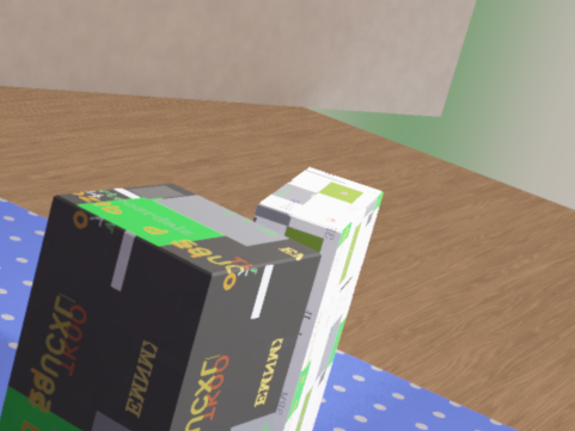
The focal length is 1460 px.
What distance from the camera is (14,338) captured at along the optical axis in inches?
35.27

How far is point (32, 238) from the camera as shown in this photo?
107.7 cm

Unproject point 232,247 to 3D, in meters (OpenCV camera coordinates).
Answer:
(-0.018, 0.011, 0.493)

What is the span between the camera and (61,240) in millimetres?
496

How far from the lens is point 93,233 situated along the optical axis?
487mm

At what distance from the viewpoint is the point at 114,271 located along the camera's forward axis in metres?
0.484

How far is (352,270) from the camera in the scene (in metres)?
0.726

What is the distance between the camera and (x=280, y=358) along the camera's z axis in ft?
1.702

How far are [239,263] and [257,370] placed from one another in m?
0.049

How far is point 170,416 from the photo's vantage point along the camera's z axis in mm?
475

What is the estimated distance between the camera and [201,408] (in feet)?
1.599

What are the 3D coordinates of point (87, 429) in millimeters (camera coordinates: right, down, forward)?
(-67, 72, 496)

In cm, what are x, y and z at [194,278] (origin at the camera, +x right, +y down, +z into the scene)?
(-3.0, 2.0, 46.6)
